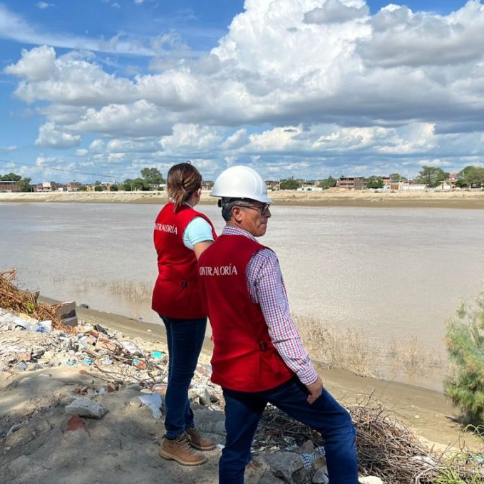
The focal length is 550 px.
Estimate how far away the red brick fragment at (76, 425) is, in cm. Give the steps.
Edge pixels: (65, 428), (87, 428)
Actual size ≈ 15.2 cm
Size in pixels = 87 - 65 = 22 px
Distance = focal length × actual size / size in pixels = 550 × 15.2 / 22 = 380.0 cm
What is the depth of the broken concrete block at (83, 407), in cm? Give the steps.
Edge pixels: (66, 405), (106, 412)
Actual size ≈ 28.6 cm
Size in pixels = √((106 - 66)² + (412 - 405)²) = 41 px
Distance = focal length × actual size / size in pixels = 550 × 28.6 / 41 = 383.7 cm
